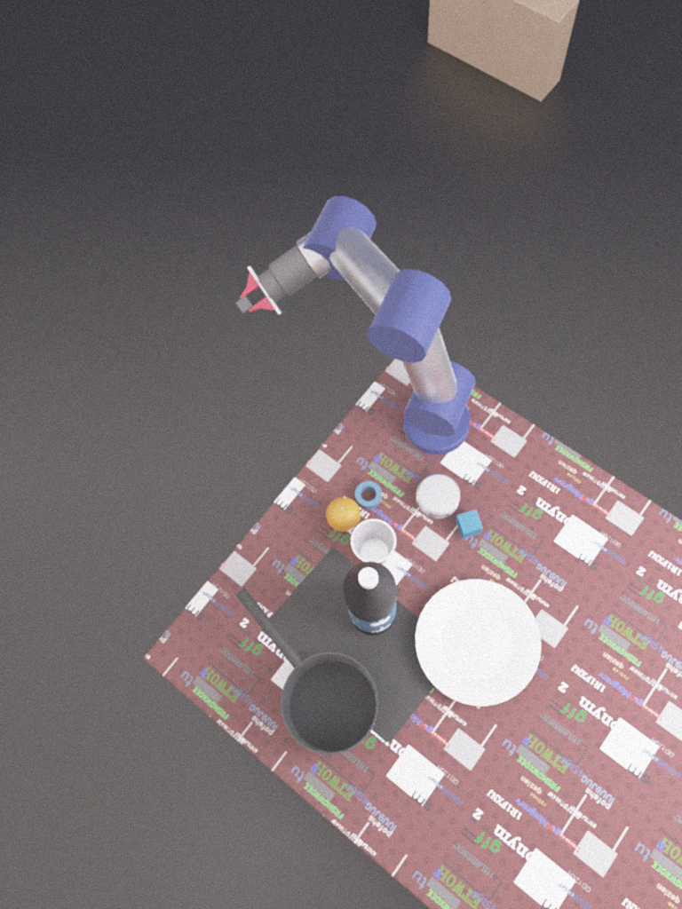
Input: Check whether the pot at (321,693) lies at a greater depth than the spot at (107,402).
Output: nope
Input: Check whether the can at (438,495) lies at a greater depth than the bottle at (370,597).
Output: yep
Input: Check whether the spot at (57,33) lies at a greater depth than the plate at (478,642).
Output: yep
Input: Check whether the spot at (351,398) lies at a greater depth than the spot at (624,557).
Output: yep
